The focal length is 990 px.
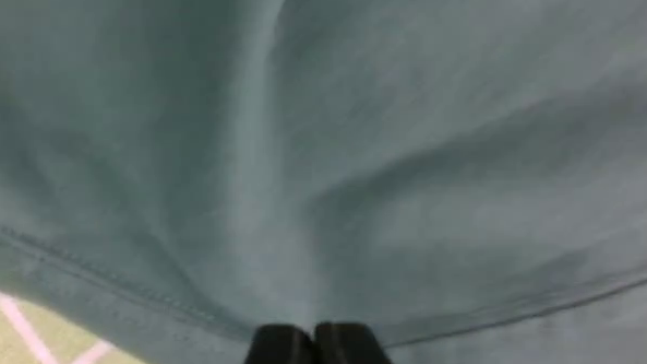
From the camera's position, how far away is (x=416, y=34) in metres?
0.234

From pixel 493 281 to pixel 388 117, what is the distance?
4.5 cm

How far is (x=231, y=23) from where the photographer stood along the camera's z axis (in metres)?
0.225

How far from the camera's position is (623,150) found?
0.239 metres

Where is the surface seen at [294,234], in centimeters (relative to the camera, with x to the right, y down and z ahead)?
(-0.7, 1.2, 22.9)

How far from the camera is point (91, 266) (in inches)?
8.41

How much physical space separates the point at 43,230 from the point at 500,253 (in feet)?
0.343

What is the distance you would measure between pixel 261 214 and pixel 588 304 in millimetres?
80

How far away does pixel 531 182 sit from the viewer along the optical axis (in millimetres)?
236

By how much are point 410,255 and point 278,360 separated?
5.14 inches

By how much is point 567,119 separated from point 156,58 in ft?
0.323

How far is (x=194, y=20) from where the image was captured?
0.743 feet

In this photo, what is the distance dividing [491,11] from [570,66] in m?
0.023

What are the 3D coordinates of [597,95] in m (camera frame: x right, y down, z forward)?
(0.065, -0.021, 0.239)

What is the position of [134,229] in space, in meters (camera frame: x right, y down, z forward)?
(-0.043, 0.011, 0.222)

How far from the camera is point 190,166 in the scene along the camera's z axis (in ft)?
0.737

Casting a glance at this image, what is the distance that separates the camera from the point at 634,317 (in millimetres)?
238

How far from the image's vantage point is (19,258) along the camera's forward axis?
0.208m

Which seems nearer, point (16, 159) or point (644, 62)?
point (16, 159)
